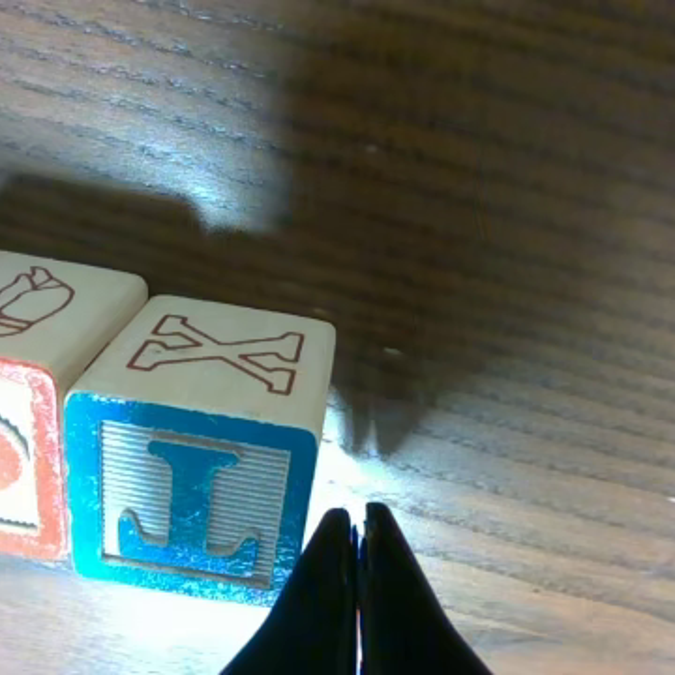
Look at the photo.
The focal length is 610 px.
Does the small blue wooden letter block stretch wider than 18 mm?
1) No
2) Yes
2)
